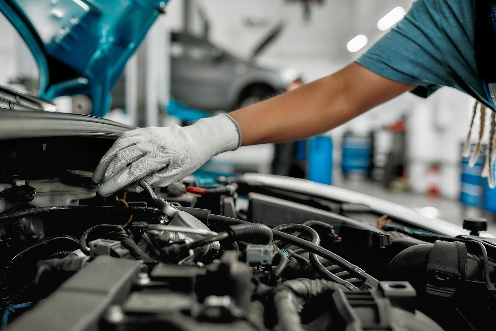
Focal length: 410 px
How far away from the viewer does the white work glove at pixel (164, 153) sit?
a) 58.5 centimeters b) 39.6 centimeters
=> a
